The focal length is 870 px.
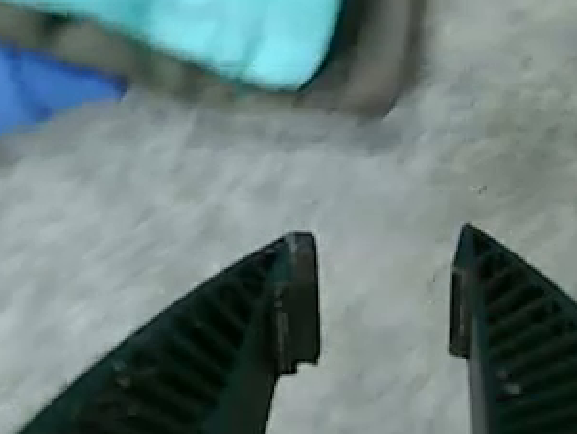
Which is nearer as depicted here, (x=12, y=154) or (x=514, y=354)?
(x=514, y=354)

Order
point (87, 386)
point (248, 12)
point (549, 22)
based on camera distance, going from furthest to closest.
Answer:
point (549, 22) > point (248, 12) > point (87, 386)

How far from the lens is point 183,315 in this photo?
111 mm

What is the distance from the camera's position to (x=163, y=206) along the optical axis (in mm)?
184

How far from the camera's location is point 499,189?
18.2 cm

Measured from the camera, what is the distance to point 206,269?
186 mm

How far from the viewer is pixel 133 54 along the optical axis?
0.158 meters

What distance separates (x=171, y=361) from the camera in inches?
4.07

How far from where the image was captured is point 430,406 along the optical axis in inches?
7.49

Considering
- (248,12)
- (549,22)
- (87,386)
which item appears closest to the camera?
(87,386)

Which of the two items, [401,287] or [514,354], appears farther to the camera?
[401,287]

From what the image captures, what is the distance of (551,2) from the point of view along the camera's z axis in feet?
0.576

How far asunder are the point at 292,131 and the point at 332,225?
2.1cm

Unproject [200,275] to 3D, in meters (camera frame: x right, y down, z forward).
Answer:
(-0.018, 0.012, 0.186)

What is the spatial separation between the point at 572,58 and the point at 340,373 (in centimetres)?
8.3

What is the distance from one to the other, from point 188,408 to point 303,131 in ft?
0.305

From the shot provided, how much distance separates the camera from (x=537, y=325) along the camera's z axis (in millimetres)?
107

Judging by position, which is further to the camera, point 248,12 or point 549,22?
point 549,22

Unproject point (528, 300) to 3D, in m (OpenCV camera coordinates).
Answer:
(0.031, 0.011, 0.114)

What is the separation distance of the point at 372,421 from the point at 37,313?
73mm

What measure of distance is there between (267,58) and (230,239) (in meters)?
0.048

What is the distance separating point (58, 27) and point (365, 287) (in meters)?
0.081

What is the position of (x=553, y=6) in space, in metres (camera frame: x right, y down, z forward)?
(0.055, -0.044, 0.176)
